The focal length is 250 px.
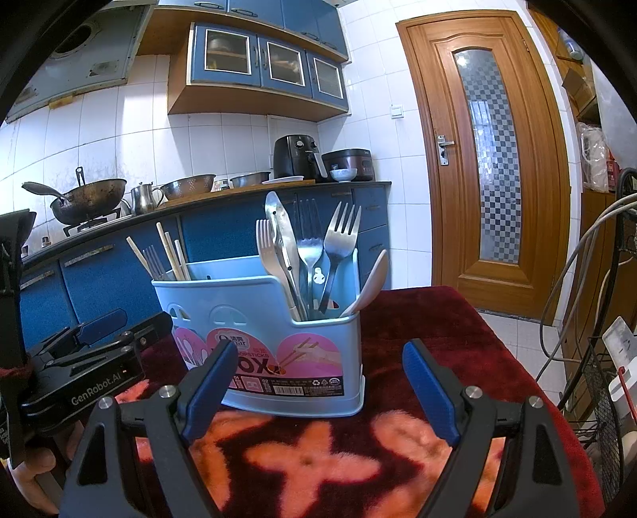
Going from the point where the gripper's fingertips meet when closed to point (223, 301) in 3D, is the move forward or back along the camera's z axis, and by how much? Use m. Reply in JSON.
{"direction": "forward", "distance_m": 0.043}

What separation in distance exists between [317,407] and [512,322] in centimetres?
145.3

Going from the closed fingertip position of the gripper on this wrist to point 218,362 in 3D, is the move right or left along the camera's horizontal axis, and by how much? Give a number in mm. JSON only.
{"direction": "left", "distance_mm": 44}

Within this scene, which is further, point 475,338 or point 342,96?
point 342,96

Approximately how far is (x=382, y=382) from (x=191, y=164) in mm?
1251

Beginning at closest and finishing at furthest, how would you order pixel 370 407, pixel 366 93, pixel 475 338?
pixel 370 407
pixel 475 338
pixel 366 93

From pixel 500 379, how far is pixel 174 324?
33.7cm

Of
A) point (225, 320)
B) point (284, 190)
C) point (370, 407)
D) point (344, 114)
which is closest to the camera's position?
point (225, 320)

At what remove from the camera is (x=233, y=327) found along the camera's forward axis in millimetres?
178

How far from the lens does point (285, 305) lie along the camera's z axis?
165mm

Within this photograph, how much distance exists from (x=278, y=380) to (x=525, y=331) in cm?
144.1

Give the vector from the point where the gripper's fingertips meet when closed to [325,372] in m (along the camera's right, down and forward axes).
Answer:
(0.003, 0.039, 0.056)

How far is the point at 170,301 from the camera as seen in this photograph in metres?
0.192

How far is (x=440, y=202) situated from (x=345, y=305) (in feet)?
4.360

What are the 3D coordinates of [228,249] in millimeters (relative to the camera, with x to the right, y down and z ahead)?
(-287, -88, 735)

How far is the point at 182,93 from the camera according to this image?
0.698 metres

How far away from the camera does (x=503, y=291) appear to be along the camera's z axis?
1.136m

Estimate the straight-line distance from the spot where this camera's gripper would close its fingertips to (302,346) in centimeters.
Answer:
5.1

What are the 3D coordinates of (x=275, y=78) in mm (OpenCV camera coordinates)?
(-224, -1009, 925)

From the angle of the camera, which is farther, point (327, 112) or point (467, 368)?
point (327, 112)

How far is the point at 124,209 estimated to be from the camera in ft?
2.614

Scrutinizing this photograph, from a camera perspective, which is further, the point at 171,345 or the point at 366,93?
the point at 366,93

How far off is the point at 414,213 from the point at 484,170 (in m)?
0.528

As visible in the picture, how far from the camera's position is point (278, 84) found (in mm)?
943

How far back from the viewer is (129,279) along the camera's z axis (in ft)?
1.664

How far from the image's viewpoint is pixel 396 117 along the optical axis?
122.2 cm

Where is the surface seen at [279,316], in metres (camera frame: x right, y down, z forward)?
(-0.028, 0.027, 0.168)
